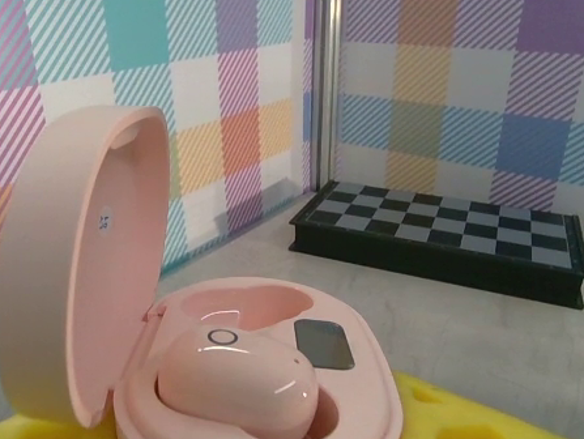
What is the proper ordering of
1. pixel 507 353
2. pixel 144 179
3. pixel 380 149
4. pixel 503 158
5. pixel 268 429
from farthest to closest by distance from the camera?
pixel 380 149 → pixel 503 158 → pixel 507 353 → pixel 144 179 → pixel 268 429

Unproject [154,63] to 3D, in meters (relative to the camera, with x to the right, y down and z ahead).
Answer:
(-0.163, -0.185, 0.594)

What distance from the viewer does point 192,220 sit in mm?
714

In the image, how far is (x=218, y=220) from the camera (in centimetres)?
76.4

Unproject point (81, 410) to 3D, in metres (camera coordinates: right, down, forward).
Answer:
(-0.025, 0.023, 0.060)

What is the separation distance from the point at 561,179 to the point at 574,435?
43.1 centimetres

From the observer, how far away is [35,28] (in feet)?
1.526

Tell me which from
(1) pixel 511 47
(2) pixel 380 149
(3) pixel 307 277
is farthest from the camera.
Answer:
(2) pixel 380 149

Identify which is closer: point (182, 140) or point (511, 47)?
point (182, 140)

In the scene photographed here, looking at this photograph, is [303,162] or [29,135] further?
[303,162]

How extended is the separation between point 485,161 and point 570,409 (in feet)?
1.434

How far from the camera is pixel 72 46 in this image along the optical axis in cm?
50.1

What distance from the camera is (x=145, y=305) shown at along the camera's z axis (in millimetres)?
101

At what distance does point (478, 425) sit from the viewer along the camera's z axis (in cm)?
7.0

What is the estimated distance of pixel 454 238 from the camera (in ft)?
2.171

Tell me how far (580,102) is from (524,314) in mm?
319

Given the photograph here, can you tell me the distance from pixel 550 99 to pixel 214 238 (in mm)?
513

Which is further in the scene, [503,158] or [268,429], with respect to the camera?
[503,158]

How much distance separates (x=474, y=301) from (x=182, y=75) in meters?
0.446

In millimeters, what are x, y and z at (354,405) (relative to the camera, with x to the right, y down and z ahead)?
(8, 24, 67)

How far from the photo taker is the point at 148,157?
0.092 meters

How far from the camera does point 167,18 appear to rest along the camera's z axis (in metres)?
0.594

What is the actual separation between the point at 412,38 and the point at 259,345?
0.820 meters
